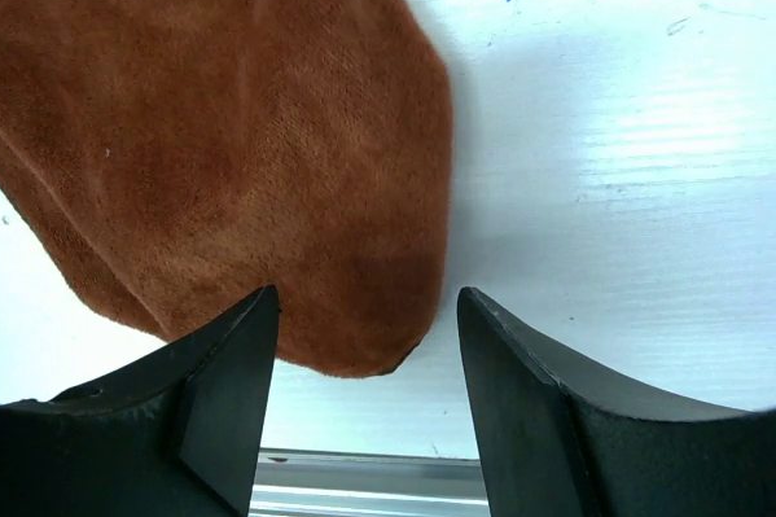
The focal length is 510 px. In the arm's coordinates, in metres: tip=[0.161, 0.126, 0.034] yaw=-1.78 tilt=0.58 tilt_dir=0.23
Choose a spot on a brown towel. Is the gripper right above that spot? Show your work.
Brown towel: pixel (204, 101)
Where the gripper would land: (381, 276)
Error right in the image ≈ -0.058 m
Error up in the image ≈ 0.053 m
Image right, in the arm's axes = (cos(yaw), sin(yaw)) = (cos(-1.78), sin(-1.78)) = (-0.208, -0.978)
Image up, in the arm's axes = (-sin(yaw), cos(yaw)) = (0.978, -0.208)
Move = error right × image right + error up × image up = -0.058 × (-0.208, -0.978) + 0.053 × (0.978, -0.208) = (0.064, 0.046) m
New position = tip + move = (0.161, 0.126) + (0.064, 0.046) = (0.225, 0.172) m
Distance to move = √(0.064² + 0.046²) = 0.079 m
Lined up (within 0.02 m)? 0.079 ≥ 0.02, so no
